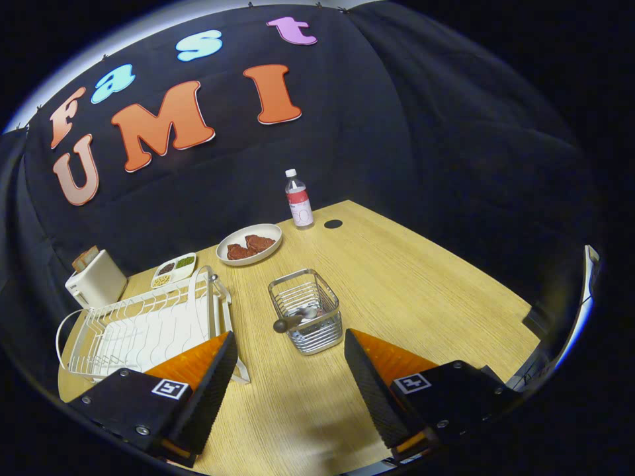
point (x=372, y=361) to the wooden table at pixel (x=424, y=291) straight line (inches):
11
measured depth of the wooden table at pixel (x=424, y=291) (inches):
13
point (x=397, y=126) camera distance (inches):
28
